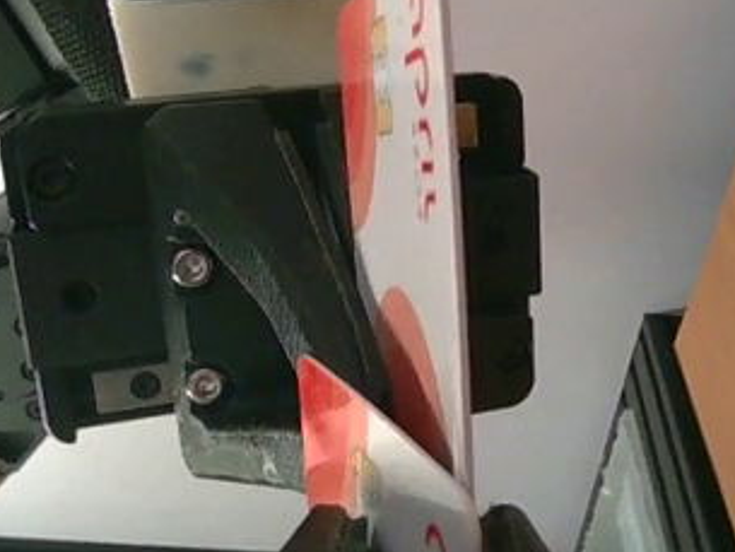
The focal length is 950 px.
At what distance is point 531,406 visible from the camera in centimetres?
65.6

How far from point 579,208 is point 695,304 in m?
0.091

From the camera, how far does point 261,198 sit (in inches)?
5.39

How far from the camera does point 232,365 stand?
0.162m

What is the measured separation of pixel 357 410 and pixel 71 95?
18.1cm

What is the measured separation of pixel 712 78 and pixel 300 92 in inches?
15.11

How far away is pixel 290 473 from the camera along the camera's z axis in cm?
13.8

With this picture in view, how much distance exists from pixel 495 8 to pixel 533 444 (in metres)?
0.335

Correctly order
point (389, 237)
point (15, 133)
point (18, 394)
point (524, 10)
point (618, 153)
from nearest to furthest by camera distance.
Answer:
point (389, 237), point (15, 133), point (18, 394), point (524, 10), point (618, 153)

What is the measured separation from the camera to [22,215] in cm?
17.0

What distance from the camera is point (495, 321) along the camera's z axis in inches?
7.43

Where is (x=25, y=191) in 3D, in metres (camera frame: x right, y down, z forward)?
(-0.059, -0.015, 0.164)

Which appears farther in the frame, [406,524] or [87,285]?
[87,285]

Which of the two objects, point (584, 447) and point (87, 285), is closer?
point (87, 285)

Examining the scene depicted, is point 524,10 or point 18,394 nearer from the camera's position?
point 18,394

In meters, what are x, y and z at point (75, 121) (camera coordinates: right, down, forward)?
(-0.049, -0.026, 0.161)

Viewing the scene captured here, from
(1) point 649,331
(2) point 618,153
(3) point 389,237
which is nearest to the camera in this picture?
(3) point 389,237

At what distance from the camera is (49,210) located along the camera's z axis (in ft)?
0.542

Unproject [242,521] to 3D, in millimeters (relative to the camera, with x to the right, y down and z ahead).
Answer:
(-97, 192, 756)

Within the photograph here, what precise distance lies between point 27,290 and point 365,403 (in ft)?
0.327

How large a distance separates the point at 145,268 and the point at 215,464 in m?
0.040

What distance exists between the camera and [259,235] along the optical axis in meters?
0.130

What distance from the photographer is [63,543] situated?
0.787 meters
